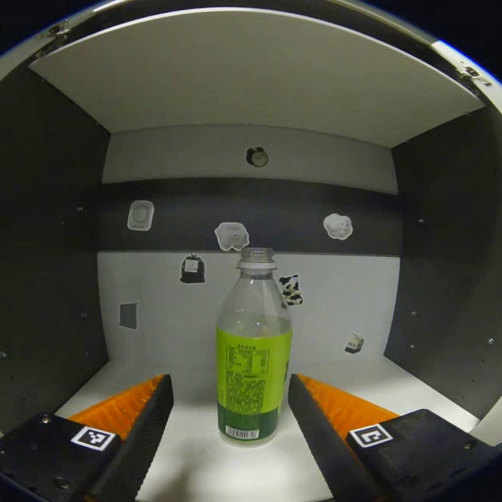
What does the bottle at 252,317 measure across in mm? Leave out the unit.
55

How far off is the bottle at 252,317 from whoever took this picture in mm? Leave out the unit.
165

